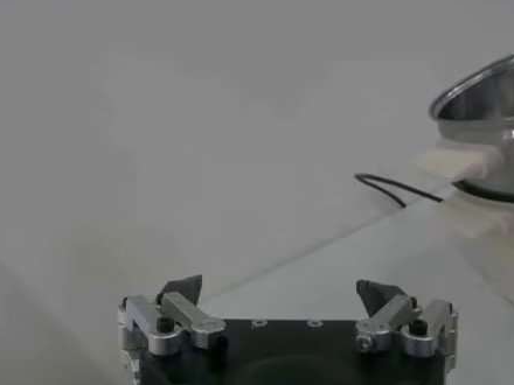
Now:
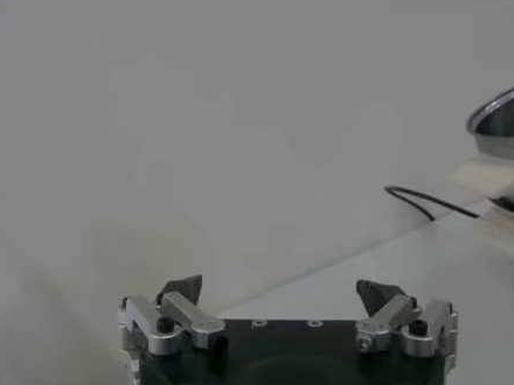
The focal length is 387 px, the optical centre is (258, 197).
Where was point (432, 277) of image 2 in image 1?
[403, 262]
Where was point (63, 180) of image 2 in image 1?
[25, 176]
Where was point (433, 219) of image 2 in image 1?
[405, 206]
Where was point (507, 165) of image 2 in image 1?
[467, 148]
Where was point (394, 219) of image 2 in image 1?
[366, 207]
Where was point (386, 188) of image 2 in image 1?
[356, 176]
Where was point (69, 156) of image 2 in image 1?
[30, 151]
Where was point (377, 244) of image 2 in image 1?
[350, 232]
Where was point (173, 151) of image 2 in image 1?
[140, 143]
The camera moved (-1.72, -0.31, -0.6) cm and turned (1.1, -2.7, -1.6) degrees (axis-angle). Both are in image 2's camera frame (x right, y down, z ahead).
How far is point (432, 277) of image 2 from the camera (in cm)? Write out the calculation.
Match in image 1: (403, 262)
Lens distortion: small
Without the rotation = (403, 262) rotated by (-1.1, 2.7, 1.6) degrees = (423, 275)
Parallax in x = 423 - 432 = -9 px, too small to triangulate
Depth by eye ≈ 55.6 cm
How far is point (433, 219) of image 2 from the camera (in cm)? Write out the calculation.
Match in image 1: (405, 206)
Lens distortion: small
Without the rotation = (405, 206) rotated by (-1.1, 2.7, 1.6) degrees = (426, 218)
Parallax in x = 426 - 433 = -7 px, too small to triangulate
Depth by eye ≈ 69.8 cm
